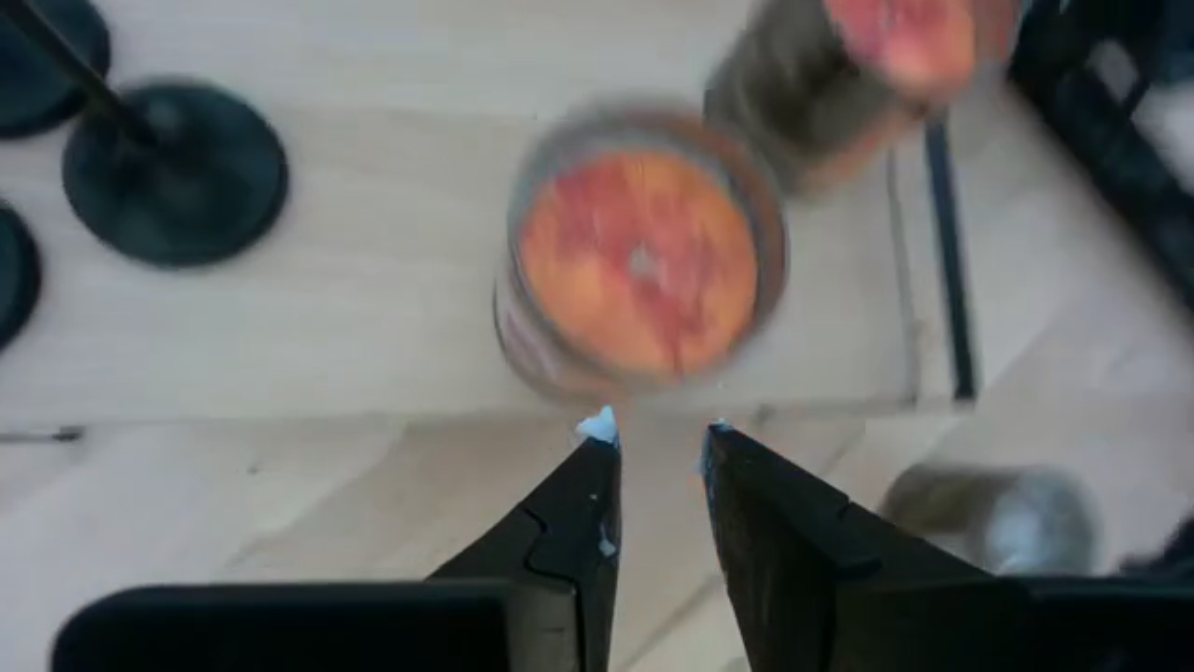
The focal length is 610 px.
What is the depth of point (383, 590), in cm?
3.5
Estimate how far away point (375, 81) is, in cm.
23.4
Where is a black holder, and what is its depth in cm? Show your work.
Position in the image: (176, 178)
Edges: (86, 224), (150, 85)
Span in pixels = √((150 - 86)² + (224 - 85)²) = 153 px
Actual span ≈ 5.3 cm
Depth = focal length × actual span / span in pixels = 610 × 5.3 / 153 = 21.1 cm
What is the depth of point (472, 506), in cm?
35.8
